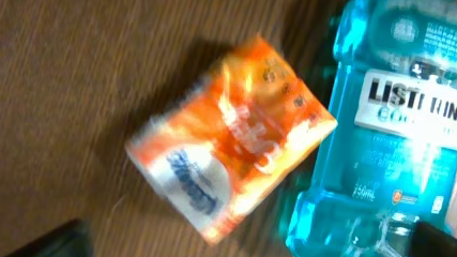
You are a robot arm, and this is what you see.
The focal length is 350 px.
If the image were rotated by two quarter turns, would the bottle at (415, 46) sit on the right or left?
left
Turn the image a quarter turn counterclockwise. Which of the bottle at (415, 46) or the packet at (215, 151) would then be further left?
the bottle
If this image were shown on a transparent display and viewed from its front, is the packet at (215, 151) to the right or left of the bottle at (415, 46)?
left
